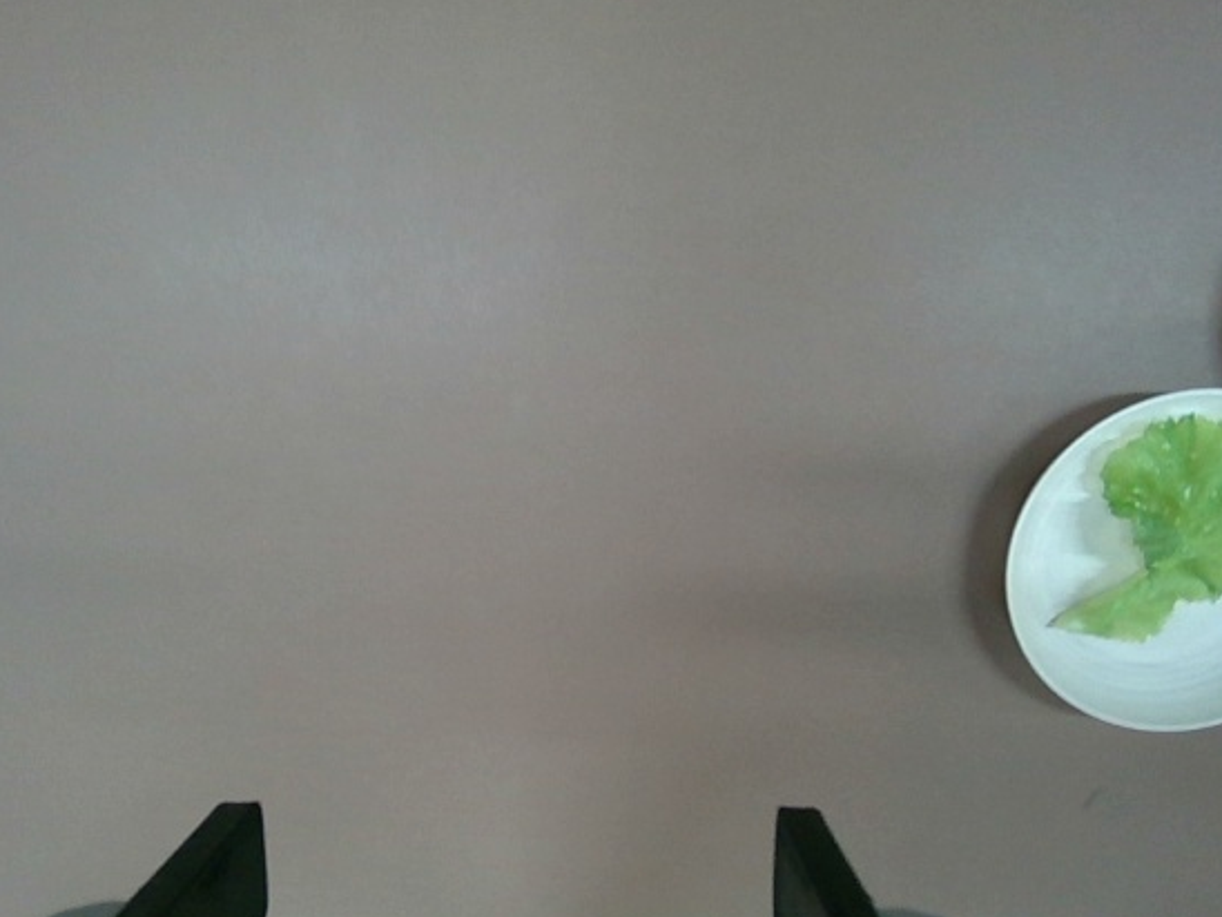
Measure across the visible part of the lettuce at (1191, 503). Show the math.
Physical size: about 14.5 cm
Endpoints: (1155, 635), (1215, 417)
Size in the image = sqrt((1215 - 1155)^2 + (635 - 417)^2) = 226 px
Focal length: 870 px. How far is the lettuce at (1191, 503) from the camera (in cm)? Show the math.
Distance = focal length * physical size / size in the image = 870 * 14.5 / 226 = 55.8 cm
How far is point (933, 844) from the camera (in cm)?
62.8
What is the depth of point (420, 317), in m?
0.575
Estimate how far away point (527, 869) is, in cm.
65.2
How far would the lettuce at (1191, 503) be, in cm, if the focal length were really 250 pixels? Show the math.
Distance = focal length * physical size / size in the image = 250 * 14.5 / 226 = 16.0 cm
